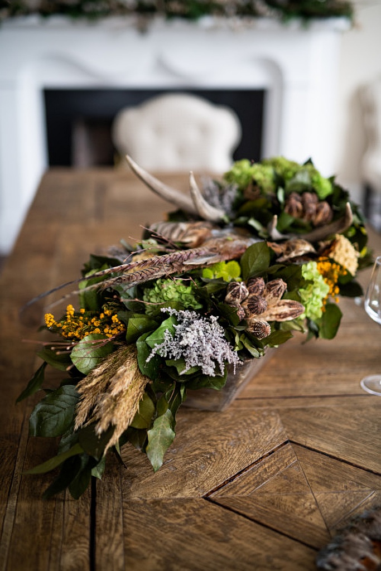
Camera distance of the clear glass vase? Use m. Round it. 1.2 meters.
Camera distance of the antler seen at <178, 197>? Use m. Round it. 1.5 meters.
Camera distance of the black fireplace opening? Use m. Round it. 4.2 meters.
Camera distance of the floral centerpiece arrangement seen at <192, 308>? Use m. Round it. 1.2 meters.
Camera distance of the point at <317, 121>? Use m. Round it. 4.2 meters.
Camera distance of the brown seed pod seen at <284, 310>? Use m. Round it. 1.2 meters.
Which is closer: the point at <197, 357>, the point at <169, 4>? The point at <197, 357>.
